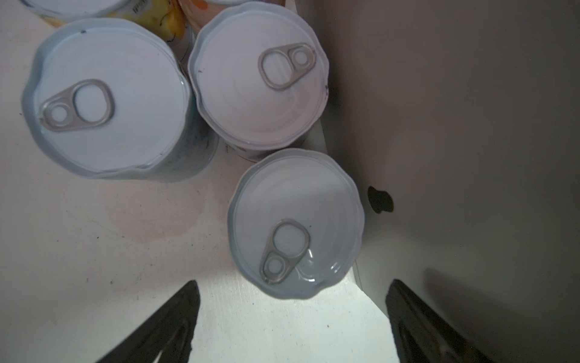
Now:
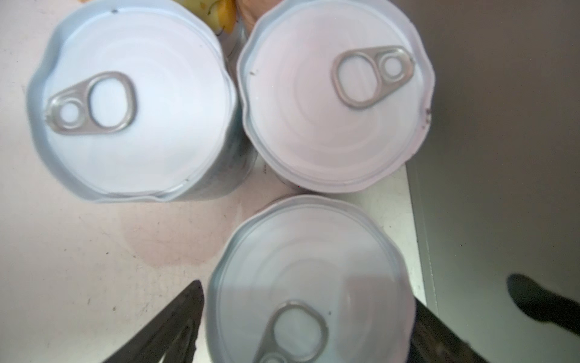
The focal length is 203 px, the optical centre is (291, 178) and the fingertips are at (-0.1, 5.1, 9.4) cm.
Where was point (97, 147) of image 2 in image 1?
[86, 138]
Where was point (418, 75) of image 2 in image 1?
[320, 62]
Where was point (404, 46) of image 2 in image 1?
[307, 42]
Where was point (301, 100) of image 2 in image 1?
[239, 88]
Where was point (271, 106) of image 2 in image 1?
[217, 95]
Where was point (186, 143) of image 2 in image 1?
[156, 128]
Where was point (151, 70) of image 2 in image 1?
[121, 75]
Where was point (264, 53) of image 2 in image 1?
[207, 56]
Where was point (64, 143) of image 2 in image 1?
[59, 138]
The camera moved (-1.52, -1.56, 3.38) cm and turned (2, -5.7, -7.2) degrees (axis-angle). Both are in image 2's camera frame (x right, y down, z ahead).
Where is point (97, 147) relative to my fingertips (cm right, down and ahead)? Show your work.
Match in image 1: (86, 138)
Lens distortion: small
Corrected for the turn = (86, 138) rotated by (-2, 5.7, 7.2) degrees = (130, 127)
Disparity in x = 130 - 97 = 33 px
Pixels from centre = 130 - 291 = -161 px
Depth = (focal length * move right - pixels from centre * move ahead) / disparity = (203 * (-1.52) - (-161) * 3.38) / 33 = (-308.56 - (-544.18)) / 33 = 235.62 / 33 = 7.1 cm
Right of the camera = (x - centre x) * depth / focal length = (97 - 291) * 7.1 / 203 = -6.8 cm
Down from the camera = (y - centre y) * depth / focal length = (147 - 178) * 7.1 / 203 = -1.1 cm
From the fingertips = (right, down, depth) - fingertips = (-6.8, -1.1, 7.1) - (-0.1, 5.1, 9.4) = (-6.7, -6.2, -2.3) cm
If I closed now, would that point be between the fingertips? no
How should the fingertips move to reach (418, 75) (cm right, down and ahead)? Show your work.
Match in image 1: (320, 62)
Lens distortion: small
Corrected for the turn = (320, 62) rotated by (-2, 5.7, 7.2) degrees = (354, 74)
Disparity in x = 354 - 418 = -64 px
Pixels from centre = 354 - 291 = 63 px
Depth = (focal length * move right - pixels from centre * move ahead) / disparity = (203 * (-1.52) - 63 * 3.38) / (-64) = (-308.56 - 212.94) / (-64) = -521.5 / (-64) = 8.1 cm
Right of the camera: about 5.1 cm
Down from the camera: about -3.8 cm
From the fingertips = (right, down, depth) - fingertips = (5.1, -3.8, 8.1) - (-0.1, 5.1, 9.4) = (5.2, -8.9, -1.3) cm
If I closed now, would that point be between the fingertips? no
